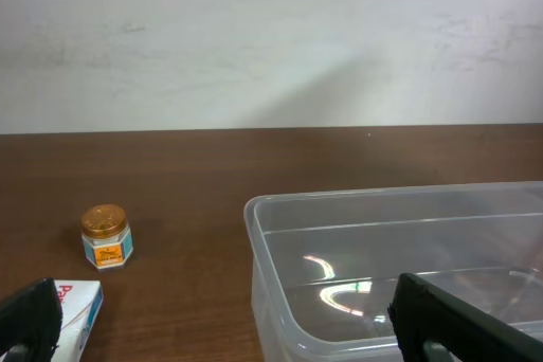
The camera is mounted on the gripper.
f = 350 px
Question: Can you tell how far the container near (x=472, y=235) is from the camera?
A. 177 millimetres B. 330 millimetres
Answer: B

Question: Which way should I jog the tool to line it up with the small jar near (x=107, y=236), left or right?
A. left B. right
Answer: A

Question: What's the along-axis gap between the gripper tips and the small jar near (x=107, y=236)?
A. 319 millimetres B. 177 millimetres C. 575 millimetres
Answer: B

Question: Which way is the container near (x=472, y=235) from the gripper, left or right?
A. left B. right
Answer: B

